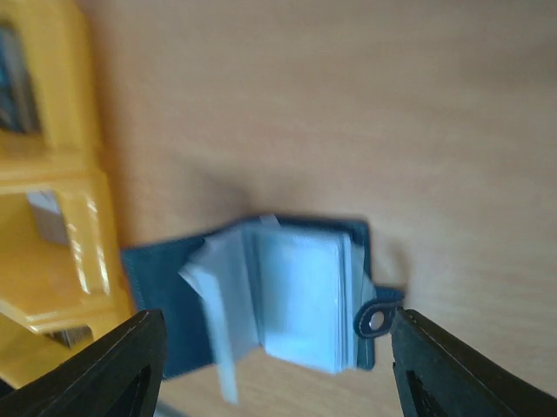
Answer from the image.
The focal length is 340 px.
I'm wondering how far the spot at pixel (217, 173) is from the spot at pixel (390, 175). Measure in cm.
11.3 centimetres
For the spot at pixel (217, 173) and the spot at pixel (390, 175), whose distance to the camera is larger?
the spot at pixel (217, 173)
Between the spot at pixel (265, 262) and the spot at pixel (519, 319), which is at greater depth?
the spot at pixel (265, 262)
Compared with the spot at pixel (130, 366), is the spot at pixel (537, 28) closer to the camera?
nope
